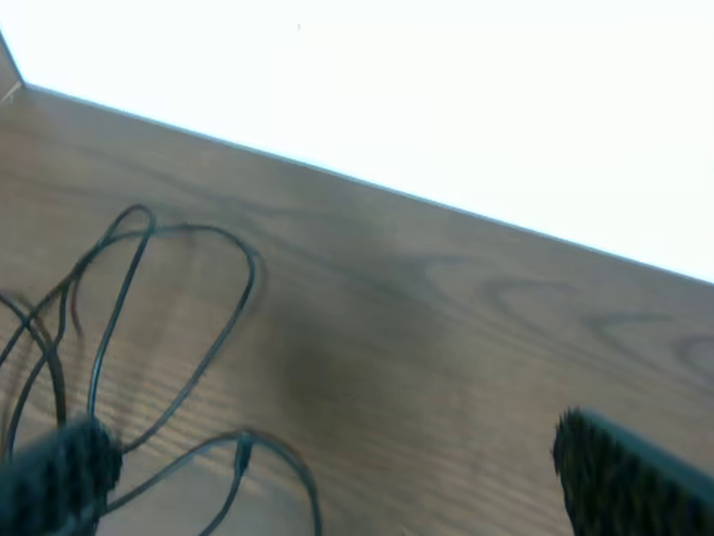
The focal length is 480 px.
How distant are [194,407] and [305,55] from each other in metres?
0.340

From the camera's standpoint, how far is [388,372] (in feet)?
1.465

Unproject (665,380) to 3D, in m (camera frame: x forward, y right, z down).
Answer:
(0.492, 0.307, 0.112)

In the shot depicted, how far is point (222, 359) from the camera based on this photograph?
1.399 ft

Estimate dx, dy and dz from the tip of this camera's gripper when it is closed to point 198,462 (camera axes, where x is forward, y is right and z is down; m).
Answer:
(0.281, -0.120, 0.120)

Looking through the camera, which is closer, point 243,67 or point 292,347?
point 292,347

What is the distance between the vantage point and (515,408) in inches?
17.64

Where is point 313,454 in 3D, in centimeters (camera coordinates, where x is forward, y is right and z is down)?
(39.4, -3.6, 15.3)

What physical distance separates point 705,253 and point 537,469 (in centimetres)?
30.8

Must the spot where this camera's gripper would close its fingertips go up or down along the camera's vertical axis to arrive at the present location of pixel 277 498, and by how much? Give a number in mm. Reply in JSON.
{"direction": "down", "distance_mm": 145}

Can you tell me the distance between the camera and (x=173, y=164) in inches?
21.45

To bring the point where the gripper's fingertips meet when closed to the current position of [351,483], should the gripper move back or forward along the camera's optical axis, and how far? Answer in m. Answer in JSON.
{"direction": "forward", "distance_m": 0.293}

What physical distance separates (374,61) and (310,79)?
0.071m

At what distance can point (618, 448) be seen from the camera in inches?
3.11

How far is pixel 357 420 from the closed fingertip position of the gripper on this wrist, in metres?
0.336

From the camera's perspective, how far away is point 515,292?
0.523 metres

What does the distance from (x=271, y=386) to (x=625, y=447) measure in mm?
369

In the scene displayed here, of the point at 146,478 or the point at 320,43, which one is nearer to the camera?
the point at 146,478

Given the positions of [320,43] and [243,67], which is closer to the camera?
[320,43]

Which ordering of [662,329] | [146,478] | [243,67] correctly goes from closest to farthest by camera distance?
[146,478] → [243,67] → [662,329]

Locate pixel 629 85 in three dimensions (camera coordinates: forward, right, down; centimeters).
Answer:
(41.3, 22.8, -15.3)

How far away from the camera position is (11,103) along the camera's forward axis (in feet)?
1.826

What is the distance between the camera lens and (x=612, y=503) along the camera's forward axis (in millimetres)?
79

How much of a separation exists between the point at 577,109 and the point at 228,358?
1.262ft

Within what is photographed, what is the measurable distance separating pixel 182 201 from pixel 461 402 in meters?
0.353

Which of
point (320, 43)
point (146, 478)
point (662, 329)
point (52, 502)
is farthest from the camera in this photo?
point (662, 329)

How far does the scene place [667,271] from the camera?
562mm
